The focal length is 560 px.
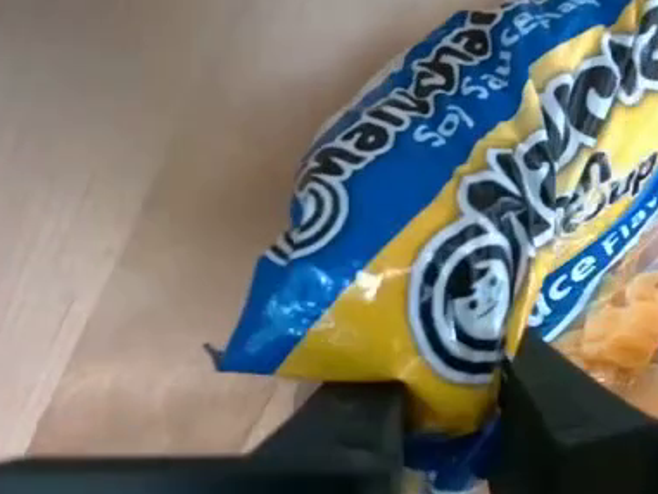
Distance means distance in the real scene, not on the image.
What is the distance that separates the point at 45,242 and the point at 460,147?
8.5cm

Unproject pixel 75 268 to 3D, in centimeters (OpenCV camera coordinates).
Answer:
(-5.3, 0.5, 11.9)

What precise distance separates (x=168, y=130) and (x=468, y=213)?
0.066m

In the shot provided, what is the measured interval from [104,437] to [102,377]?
0.016m

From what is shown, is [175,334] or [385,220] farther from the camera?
[175,334]

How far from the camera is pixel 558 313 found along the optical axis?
0.352 feet

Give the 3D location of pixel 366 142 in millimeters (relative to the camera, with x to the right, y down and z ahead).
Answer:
(6, -16, 85)

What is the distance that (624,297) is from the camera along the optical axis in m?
0.129

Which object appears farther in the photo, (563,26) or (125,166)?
(125,166)

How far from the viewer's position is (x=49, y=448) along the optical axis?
13.2cm

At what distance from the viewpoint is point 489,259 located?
3.08 inches

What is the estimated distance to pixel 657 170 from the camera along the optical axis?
106 millimetres

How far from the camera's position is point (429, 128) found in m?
0.085

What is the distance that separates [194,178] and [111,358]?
0.045 meters

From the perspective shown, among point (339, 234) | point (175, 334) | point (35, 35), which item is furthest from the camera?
point (175, 334)

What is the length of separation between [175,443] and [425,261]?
0.093 meters

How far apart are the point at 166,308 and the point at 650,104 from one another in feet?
0.350

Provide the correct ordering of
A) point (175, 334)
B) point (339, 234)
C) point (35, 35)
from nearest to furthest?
point (339, 234) < point (35, 35) < point (175, 334)

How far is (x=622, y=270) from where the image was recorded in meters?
0.120

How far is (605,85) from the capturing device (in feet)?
0.306

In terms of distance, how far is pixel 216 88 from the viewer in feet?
0.376

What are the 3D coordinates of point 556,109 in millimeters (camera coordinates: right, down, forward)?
(37, -23, 89)

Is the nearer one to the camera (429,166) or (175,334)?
(429,166)
